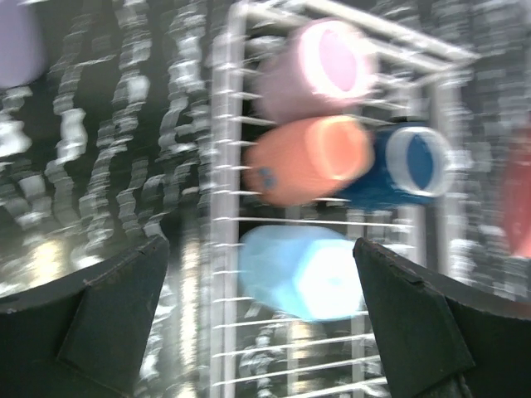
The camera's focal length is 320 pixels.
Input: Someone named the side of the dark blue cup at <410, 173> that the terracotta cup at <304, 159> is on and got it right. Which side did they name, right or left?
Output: left
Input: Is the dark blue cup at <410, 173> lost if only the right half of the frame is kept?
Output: no
